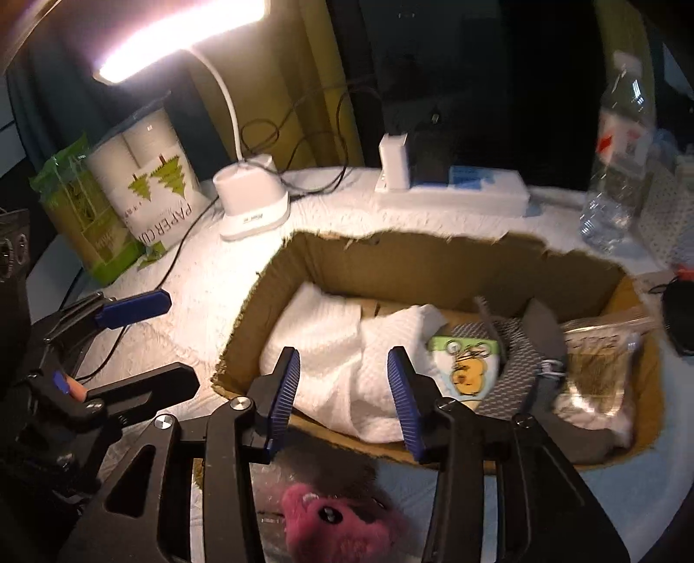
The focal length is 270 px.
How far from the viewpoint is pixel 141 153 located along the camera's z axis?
0.854 ft

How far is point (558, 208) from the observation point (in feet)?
0.834

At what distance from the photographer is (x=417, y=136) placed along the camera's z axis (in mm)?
248

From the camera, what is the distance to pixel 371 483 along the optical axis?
0.131 m

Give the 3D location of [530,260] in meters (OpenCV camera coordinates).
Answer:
(0.122, -0.015, 0.143)

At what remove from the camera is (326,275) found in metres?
0.217

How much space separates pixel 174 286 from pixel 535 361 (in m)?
0.374

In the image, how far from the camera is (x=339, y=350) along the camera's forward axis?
0.163 m

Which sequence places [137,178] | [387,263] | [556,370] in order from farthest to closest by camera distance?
1. [137,178]
2. [387,263]
3. [556,370]

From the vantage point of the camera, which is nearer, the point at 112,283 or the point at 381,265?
the point at 381,265

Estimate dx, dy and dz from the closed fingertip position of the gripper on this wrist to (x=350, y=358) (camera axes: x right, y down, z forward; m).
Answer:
(0.004, 0.009, 0.030)

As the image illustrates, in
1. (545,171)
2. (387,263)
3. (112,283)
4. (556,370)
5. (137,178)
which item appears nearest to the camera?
(556,370)

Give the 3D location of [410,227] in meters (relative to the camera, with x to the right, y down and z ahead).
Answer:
(0.073, -0.060, 0.278)

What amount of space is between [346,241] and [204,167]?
20.12 inches

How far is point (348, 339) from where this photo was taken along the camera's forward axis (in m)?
0.168

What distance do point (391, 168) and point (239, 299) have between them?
216mm

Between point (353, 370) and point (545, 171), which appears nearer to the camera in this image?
point (353, 370)

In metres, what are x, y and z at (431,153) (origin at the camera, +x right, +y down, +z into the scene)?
(0.097, -0.141, 0.255)

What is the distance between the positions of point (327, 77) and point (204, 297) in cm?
41.6

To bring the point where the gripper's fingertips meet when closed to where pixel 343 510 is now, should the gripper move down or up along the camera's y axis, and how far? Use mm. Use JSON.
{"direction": "down", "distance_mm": 71}

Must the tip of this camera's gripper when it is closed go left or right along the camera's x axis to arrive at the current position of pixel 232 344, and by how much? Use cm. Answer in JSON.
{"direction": "left", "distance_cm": 6.6}

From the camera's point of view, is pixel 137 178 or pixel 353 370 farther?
pixel 137 178

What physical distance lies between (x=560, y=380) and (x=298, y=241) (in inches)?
7.84

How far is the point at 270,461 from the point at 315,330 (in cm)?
12.2

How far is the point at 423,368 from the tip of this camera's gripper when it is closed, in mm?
50

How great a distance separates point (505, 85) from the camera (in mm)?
334

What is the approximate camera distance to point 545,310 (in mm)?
141
